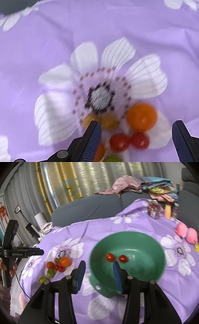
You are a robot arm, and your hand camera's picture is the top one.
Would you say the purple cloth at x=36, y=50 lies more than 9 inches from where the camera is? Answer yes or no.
yes

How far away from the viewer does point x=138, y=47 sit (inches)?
11.6 inches

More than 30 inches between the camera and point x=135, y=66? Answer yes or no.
no

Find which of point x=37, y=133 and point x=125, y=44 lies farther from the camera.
point x=125, y=44

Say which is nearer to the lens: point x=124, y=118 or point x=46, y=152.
point x=46, y=152

